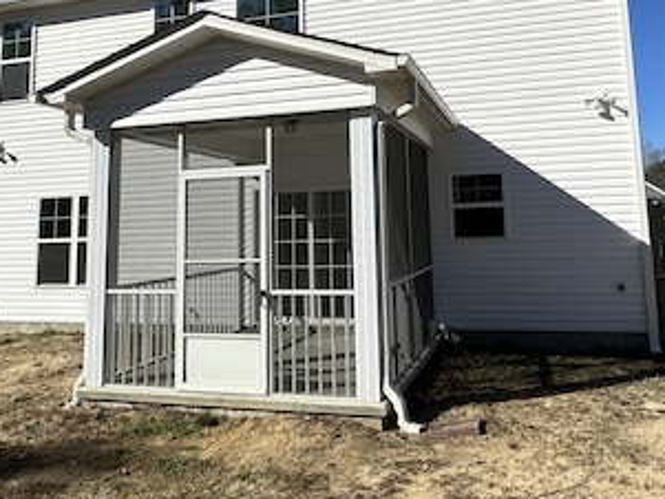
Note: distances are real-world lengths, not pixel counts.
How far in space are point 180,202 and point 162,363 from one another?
2.18 metres

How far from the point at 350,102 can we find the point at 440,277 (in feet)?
12.5

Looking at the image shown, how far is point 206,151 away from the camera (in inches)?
321

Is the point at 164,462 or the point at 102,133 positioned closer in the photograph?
the point at 164,462

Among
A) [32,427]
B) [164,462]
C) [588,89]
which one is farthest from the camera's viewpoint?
[588,89]

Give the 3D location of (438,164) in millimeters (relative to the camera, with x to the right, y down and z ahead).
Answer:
(1581, -1297, 8264)

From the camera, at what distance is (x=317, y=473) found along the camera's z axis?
4608mm

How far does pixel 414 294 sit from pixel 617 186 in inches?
127

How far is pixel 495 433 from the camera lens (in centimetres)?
516

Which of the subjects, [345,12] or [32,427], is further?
[345,12]

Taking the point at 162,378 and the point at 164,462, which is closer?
the point at 164,462

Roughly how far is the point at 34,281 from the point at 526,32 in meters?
9.25

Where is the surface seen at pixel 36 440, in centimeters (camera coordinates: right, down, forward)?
(-255, 159, 566)

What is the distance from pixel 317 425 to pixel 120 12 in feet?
27.1

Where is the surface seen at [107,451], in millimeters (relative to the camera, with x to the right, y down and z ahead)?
(-1822, 1591, 5293)

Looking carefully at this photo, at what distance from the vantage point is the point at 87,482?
4.72 meters

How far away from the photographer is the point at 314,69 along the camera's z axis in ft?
17.7

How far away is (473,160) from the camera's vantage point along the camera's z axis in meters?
8.12

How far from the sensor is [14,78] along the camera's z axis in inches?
427

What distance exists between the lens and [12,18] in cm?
1080

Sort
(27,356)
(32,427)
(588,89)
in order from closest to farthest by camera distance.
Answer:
(32,427), (588,89), (27,356)

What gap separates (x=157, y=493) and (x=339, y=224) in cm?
454

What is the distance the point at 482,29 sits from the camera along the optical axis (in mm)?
7951
